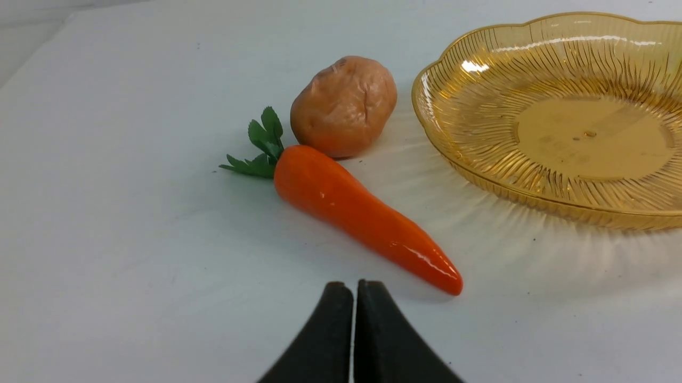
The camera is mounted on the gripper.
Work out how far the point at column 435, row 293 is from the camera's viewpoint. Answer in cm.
It's about 26.0 centimetres away.
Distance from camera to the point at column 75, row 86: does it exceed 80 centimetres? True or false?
false
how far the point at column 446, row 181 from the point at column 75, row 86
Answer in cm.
I'd say 39.7 centimetres.
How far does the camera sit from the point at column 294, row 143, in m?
About 0.380 metres from the camera.
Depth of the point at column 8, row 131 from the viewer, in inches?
Roughly 17.3 inches from the viewpoint.
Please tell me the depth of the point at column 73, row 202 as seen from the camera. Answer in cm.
35.1 centimetres.
